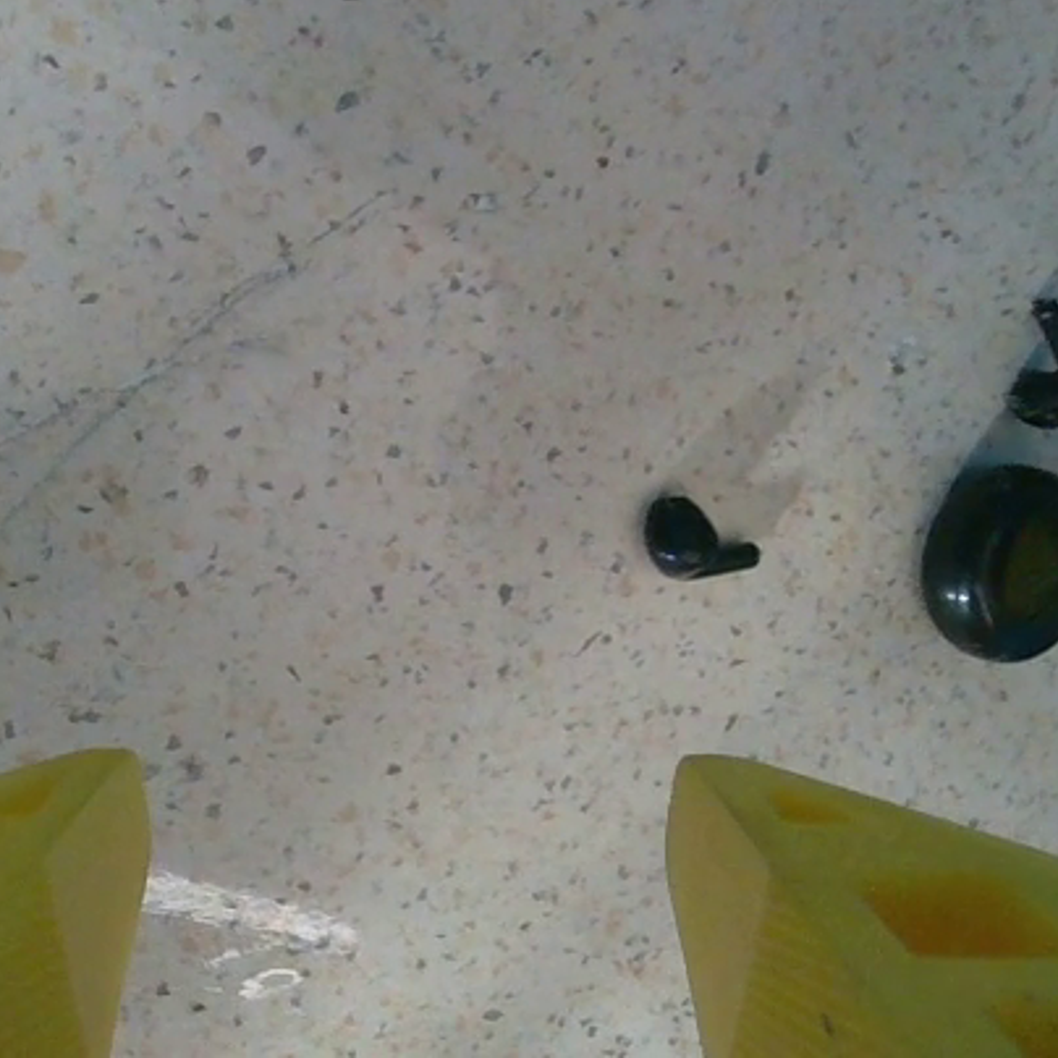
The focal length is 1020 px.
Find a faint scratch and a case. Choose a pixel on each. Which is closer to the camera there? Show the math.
Faint scratch: at (137, 386), depth ≈ 16.5 cm
Case: at (1009, 561), depth ≈ 23.9 cm
Depths: 16.5 < 23.9
Closer: faint scratch
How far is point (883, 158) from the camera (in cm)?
23.0
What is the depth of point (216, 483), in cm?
17.3
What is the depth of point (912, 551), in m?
0.253
